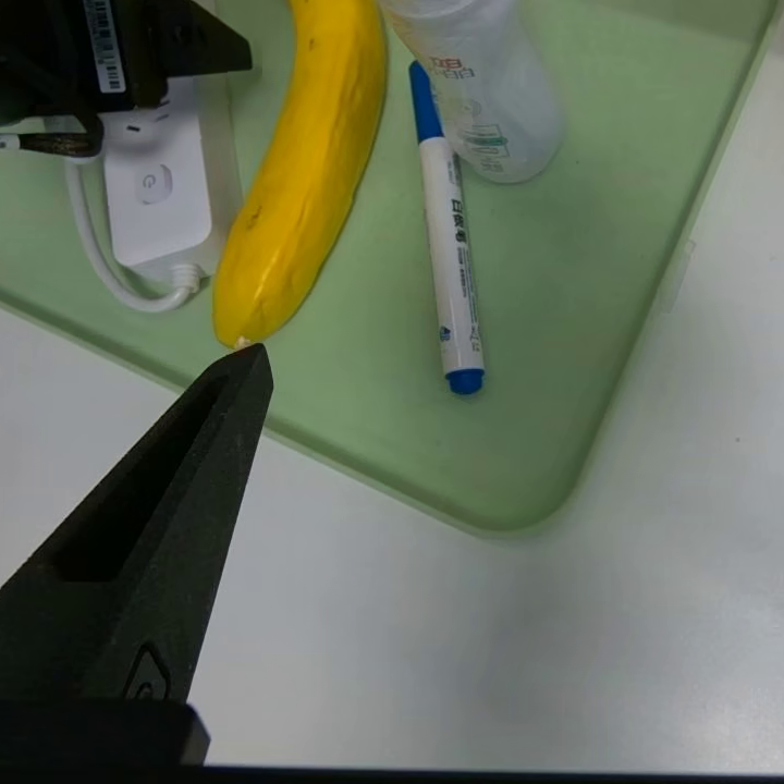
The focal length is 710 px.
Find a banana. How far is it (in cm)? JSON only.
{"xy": [290, 221], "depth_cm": 28.3}
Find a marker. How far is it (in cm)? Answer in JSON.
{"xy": [444, 210], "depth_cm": 28.8}
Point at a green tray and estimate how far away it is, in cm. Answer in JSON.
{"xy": [478, 458], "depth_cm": 28.6}
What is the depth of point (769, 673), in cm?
25.2
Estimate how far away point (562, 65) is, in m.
0.303
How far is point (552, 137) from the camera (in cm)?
28.2
